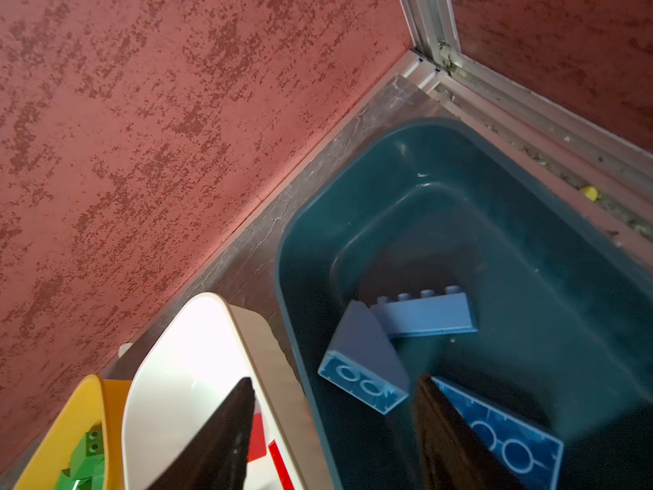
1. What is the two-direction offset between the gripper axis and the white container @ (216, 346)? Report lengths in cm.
12 cm left, 15 cm down.
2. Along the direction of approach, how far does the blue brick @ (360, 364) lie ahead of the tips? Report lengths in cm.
5 cm.
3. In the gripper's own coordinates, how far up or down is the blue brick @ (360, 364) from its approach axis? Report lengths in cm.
4 cm down.
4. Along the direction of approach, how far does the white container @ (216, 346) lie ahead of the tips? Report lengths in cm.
16 cm.
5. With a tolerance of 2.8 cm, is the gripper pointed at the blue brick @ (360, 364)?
No.
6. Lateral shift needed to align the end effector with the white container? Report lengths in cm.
12 cm left.
